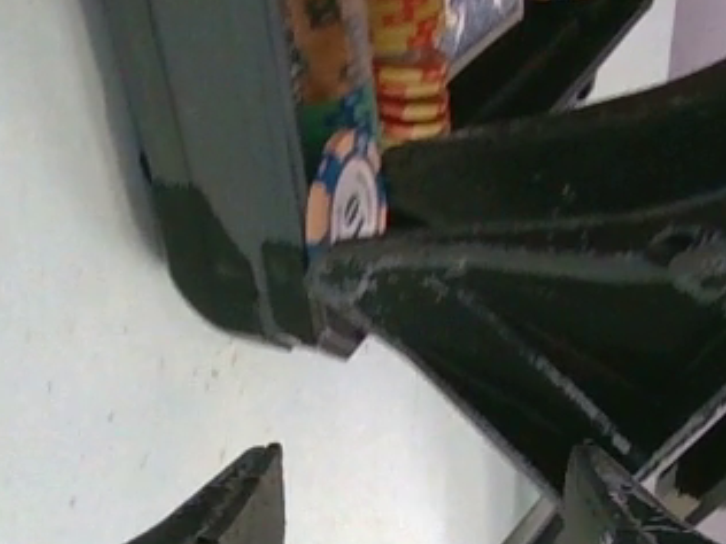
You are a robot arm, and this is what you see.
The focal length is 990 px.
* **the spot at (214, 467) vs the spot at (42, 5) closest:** The spot at (42, 5)
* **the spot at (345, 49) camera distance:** 229 millimeters
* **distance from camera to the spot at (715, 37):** 763 millimeters
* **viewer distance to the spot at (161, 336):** 259 millimeters
